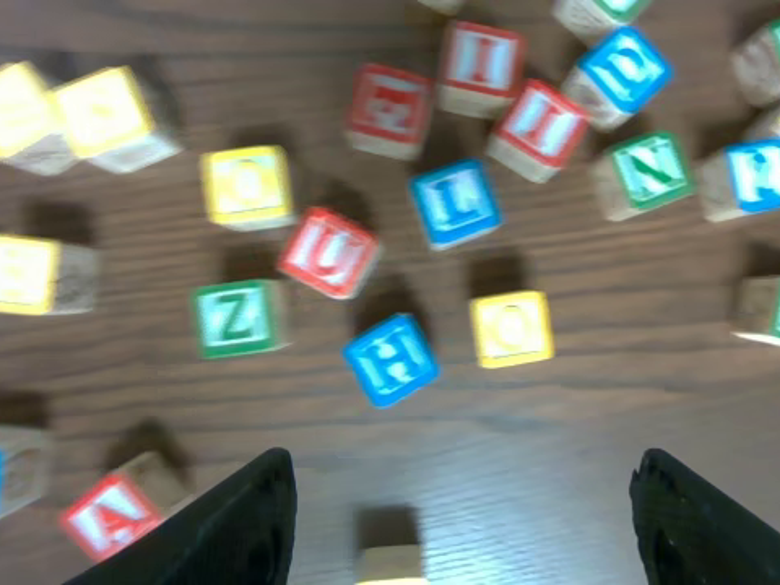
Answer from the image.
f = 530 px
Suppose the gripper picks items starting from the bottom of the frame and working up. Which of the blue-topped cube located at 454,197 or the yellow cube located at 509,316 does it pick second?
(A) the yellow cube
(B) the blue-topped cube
B
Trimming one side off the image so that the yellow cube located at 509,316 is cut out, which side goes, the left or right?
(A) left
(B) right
B
